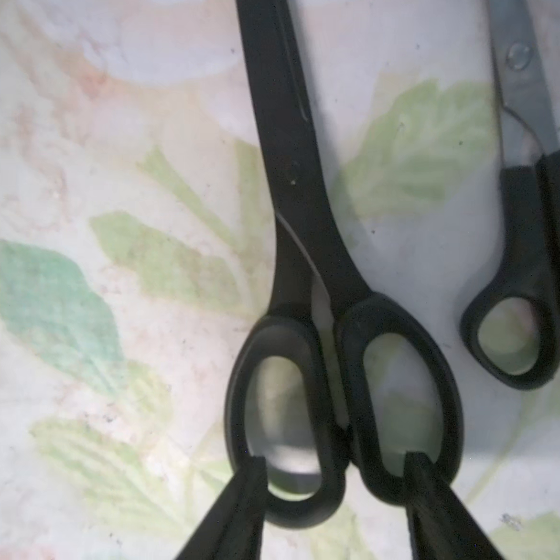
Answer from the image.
Query: Determine the lateral and vertical displacement of the end effector required to align it with the scissors at (x=368, y=316) in the gripper's frame.
Result: Right: 12 millimetres, up: 38 millimetres
Query: In the approach direction, what's the distance between the fingertips and the scissors at (x=368, y=316)?
Result: Roughly 16 millimetres
